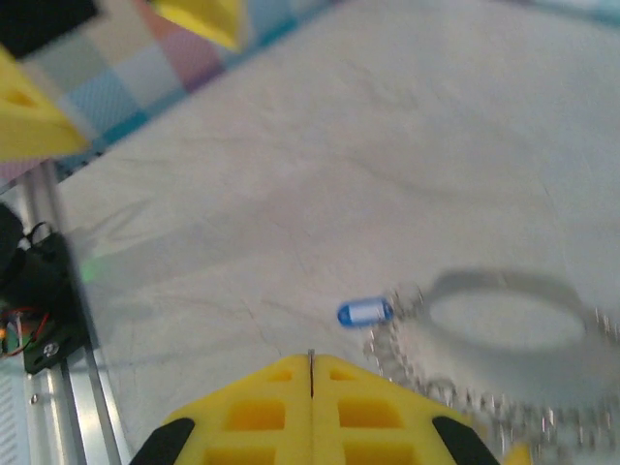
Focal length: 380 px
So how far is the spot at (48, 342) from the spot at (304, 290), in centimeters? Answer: Looks like 28.8cm.
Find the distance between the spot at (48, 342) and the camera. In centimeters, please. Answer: Somewhere near 41.1cm.
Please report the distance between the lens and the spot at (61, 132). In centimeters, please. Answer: Depth: 11.1cm.
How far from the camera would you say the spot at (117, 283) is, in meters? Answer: Close to 0.448m.
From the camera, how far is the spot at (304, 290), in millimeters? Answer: Close to 374mm.
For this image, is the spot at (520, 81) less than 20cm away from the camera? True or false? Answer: False.
